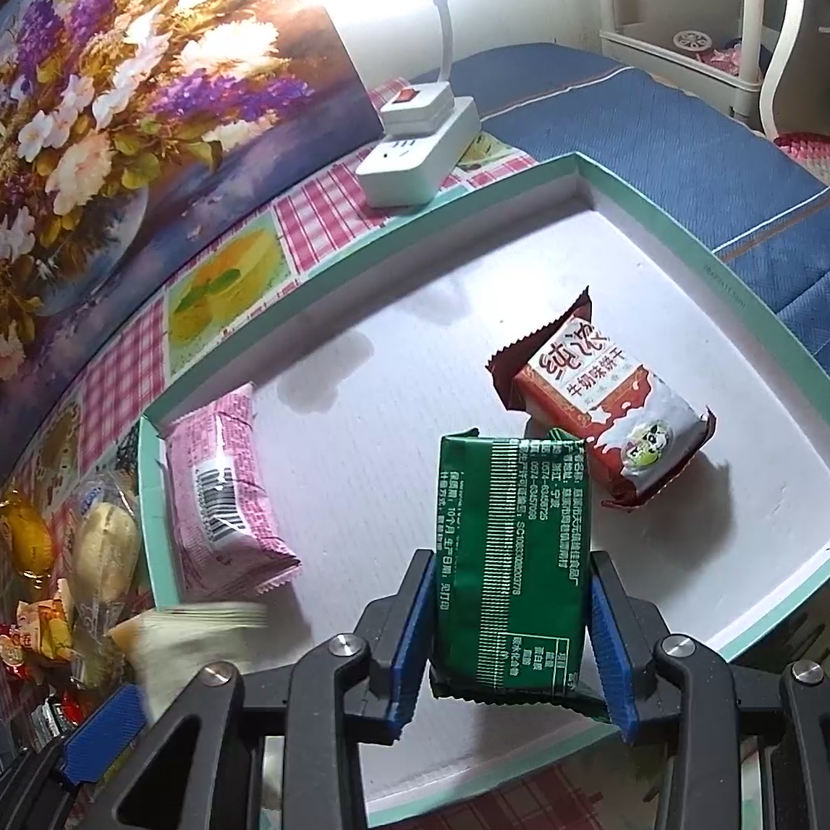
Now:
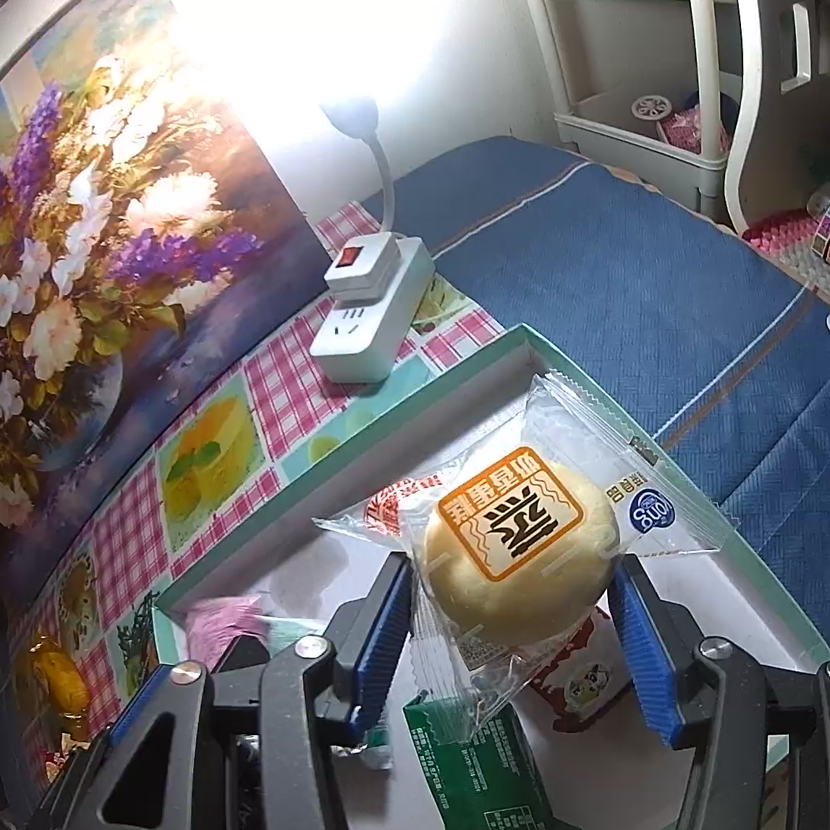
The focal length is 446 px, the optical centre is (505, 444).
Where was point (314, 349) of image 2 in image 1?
[359, 173]
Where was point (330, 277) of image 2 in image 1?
[385, 110]
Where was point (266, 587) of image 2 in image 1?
[273, 388]
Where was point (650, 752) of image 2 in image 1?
[700, 560]
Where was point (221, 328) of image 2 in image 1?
[257, 168]
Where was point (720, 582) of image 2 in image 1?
[762, 390]
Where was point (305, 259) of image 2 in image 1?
[352, 111]
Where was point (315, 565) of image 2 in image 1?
[333, 360]
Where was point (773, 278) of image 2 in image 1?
[801, 173]
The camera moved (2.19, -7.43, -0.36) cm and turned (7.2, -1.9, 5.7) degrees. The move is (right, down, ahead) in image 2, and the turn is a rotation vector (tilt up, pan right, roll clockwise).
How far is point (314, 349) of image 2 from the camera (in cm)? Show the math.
Match in image 1: (359, 173)
Lens distortion: too large to triangulate
Depth ≈ 26.3 cm
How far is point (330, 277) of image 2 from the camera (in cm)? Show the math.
Match in image 1: (385, 110)
Lens distortion: too large to triangulate
Depth ≈ 25.7 cm
